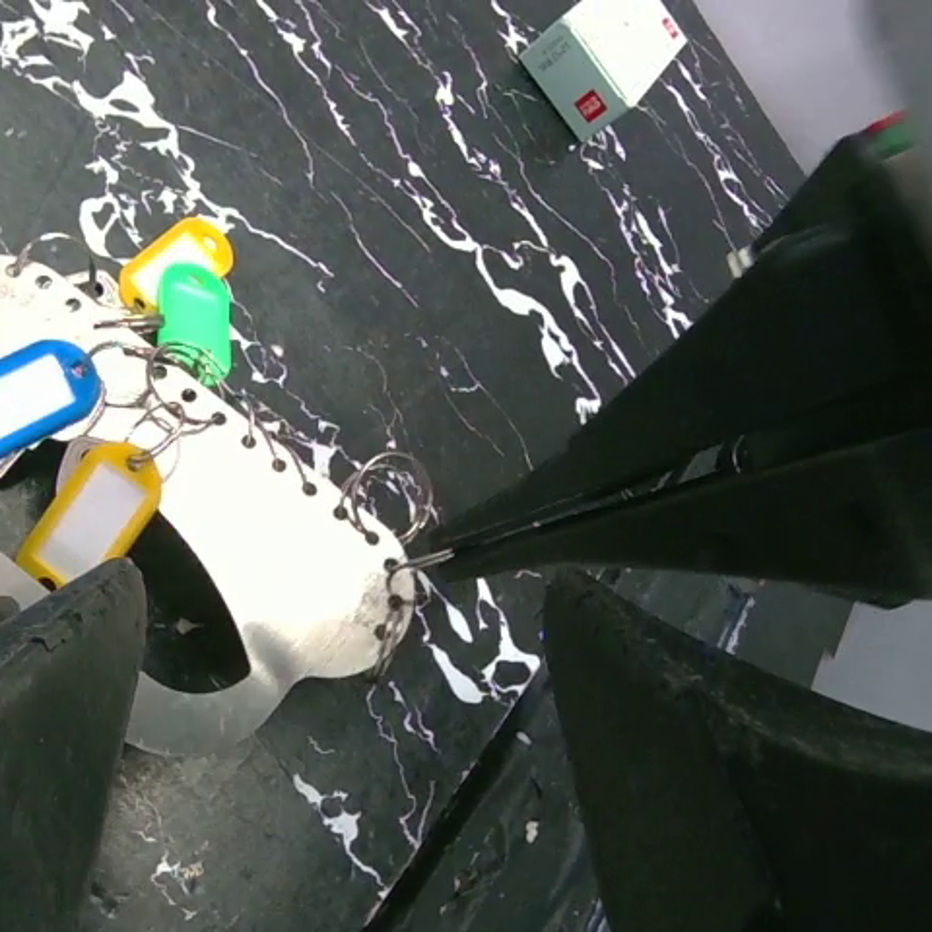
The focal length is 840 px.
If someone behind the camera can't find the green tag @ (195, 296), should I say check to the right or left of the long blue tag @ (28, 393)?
Right
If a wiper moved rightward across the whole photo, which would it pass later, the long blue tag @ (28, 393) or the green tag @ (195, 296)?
The green tag
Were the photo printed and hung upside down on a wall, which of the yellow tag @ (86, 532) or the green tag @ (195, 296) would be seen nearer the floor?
The green tag
